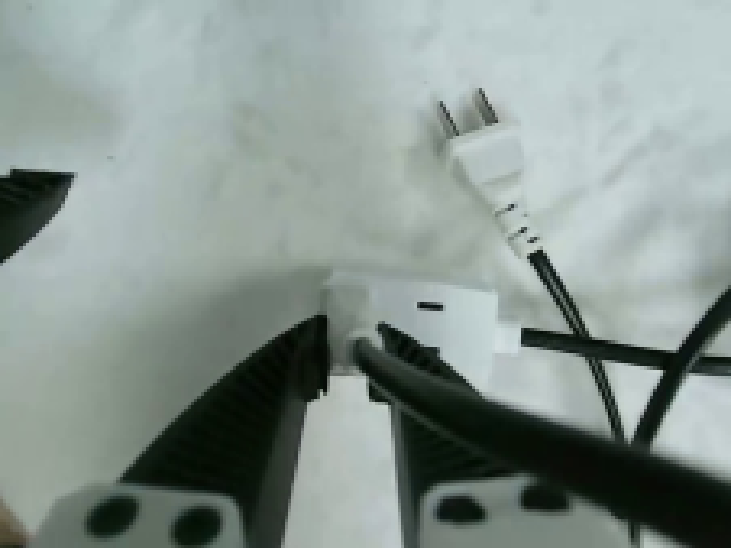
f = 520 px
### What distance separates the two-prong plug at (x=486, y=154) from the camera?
approximately 5.9 inches

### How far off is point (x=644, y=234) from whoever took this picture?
approximately 6.0 inches

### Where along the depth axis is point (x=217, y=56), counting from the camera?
approximately 6.4 inches

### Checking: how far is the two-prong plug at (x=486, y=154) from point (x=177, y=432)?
approximately 4.3 inches

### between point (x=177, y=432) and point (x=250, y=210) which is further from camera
point (x=250, y=210)

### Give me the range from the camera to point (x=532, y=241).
approximately 5.9 inches

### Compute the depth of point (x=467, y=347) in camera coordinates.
approximately 5.6 inches

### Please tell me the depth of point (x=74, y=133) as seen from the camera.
approximately 6.4 inches

